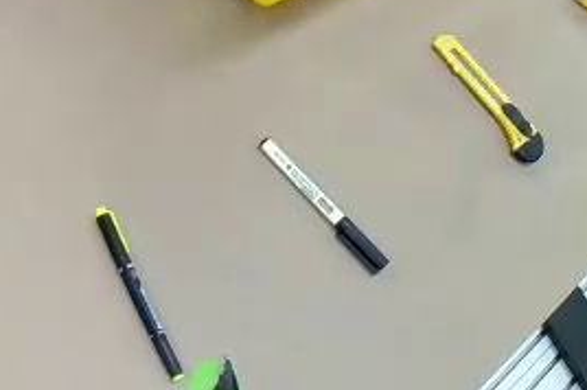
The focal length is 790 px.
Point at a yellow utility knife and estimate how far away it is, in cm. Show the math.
Pixel: (526, 143)
Endpoints: (447, 36), (536, 158)
Span in the image = √((536 − 447)² + (158 − 36)²) = 151 px
Actual span ≈ 14.1 cm
Depth = focal length × actual span ÷ span in the image = 790 × 14.1 ÷ 151 = 73.8 cm
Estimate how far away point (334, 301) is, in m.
0.584
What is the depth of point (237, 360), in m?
0.534
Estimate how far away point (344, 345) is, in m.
0.571
